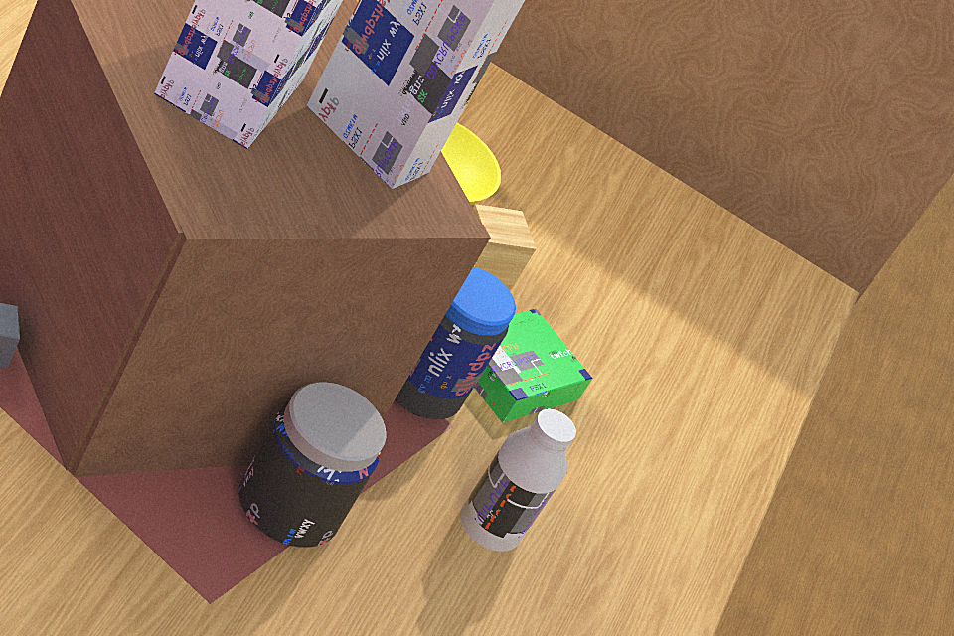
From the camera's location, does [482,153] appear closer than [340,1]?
No

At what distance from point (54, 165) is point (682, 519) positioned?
55.9cm

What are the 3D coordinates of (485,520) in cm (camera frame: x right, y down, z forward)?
(0.6, 14.4, 164.9)

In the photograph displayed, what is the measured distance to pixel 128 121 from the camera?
4.783ft

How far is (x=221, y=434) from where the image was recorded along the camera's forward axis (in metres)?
1.577

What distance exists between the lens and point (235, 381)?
153.6 cm

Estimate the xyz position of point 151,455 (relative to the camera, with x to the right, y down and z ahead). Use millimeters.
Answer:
(-220, 93, 1561)

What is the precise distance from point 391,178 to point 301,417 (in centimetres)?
16.9

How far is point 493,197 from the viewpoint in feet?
6.438

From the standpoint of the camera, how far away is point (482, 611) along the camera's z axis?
63.64 inches

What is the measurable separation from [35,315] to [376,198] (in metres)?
0.257

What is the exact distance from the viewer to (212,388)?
1531mm

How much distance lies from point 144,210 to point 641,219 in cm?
68.9

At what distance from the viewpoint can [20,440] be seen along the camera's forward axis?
1546 millimetres

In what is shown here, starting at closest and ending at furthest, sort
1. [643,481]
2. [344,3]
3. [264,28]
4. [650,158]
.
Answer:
[264,28], [344,3], [643,481], [650,158]

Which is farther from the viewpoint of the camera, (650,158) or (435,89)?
(650,158)

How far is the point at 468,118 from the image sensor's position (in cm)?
202.8
